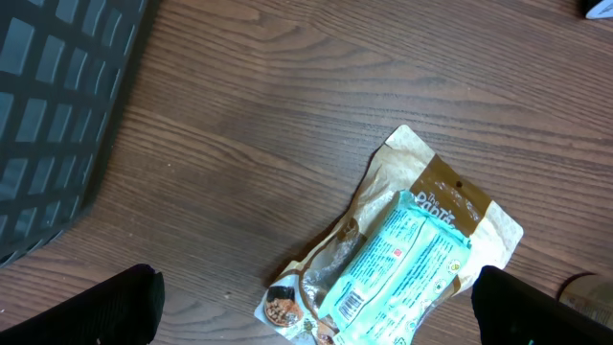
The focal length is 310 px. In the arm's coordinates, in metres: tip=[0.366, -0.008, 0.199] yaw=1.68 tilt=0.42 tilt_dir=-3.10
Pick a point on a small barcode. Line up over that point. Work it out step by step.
Small barcode: at (351, 303)
Going straight down, the gripper lands at: (300, 199)
Offset right in the image ~ 0.043 m
Offset up in the image ~ -0.079 m
Image right, in the arm's axes = (cos(yaw), sin(yaw)) = (cos(1.68), sin(1.68)) = (-0.109, 0.994)
Image up, in the arm's axes = (-sin(yaw), cos(yaw)) = (-0.994, -0.109)
Move = offset right * image right + offset up * image up = 0.043 * (-0.109, 0.994) + (-0.079) * (-0.994, -0.109) = (0.074, 0.051) m
New position = tip + move = (0.366, -0.008) + (0.074, 0.051) = (0.440, 0.043) m
Distance to move = sqrt(0.074**2 + 0.051**2) = 0.090 m
Already lined up (within 0.02 m)? 0.090 >= 0.02, so no
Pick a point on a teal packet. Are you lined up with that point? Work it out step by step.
Teal packet: at (400, 271)
Going straight down, the gripper lands at: (300, 199)
Offset right in the image ~ 0.081 m
Offset up in the image ~ -0.051 m
Image right, in the arm's axes = (cos(yaw), sin(yaw)) = (cos(1.68), sin(1.68)) = (-0.109, 0.994)
Image up, in the arm's axes = (-sin(yaw), cos(yaw)) = (-0.994, -0.109)
Move = offset right * image right + offset up * image up = 0.081 * (-0.109, 0.994) + (-0.051) * (-0.994, -0.109) = (0.042, 0.086) m
New position = tip + move = (0.366, -0.008) + (0.042, 0.086) = (0.408, 0.078) m
Distance to move = sqrt(0.042**2 + 0.086**2) = 0.096 m
Lined up (within 0.02 m)? 0.096 >= 0.02, so no
